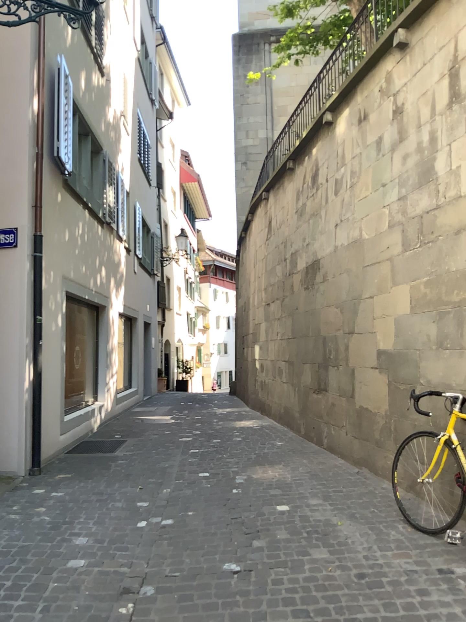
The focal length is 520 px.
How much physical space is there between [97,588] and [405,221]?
3.61 meters

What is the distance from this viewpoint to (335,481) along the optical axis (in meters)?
4.68

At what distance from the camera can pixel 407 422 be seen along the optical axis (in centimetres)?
436

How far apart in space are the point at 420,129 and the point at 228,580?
3.73 meters

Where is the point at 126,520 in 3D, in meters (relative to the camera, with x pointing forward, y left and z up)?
(3.88, 0.81, -1.58)

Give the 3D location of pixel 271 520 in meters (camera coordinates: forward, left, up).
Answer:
(3.81, -0.28, -1.55)

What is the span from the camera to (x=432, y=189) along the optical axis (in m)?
4.10

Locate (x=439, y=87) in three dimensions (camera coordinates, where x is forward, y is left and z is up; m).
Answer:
(4.06, -1.61, 1.74)

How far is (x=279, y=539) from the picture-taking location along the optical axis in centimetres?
345

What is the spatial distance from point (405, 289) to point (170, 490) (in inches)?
107

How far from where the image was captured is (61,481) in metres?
4.88

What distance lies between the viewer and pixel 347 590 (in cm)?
273

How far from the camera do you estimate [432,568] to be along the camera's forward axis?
2932mm

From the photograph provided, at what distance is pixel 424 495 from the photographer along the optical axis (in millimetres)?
3717

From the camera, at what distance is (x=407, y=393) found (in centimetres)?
438
